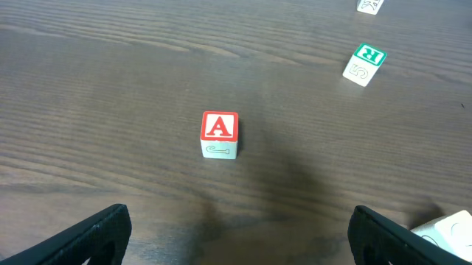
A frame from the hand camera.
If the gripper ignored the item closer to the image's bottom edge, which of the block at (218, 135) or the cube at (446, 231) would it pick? the block
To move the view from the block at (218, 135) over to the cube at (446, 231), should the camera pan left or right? right
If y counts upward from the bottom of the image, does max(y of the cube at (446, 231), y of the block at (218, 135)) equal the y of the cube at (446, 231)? no
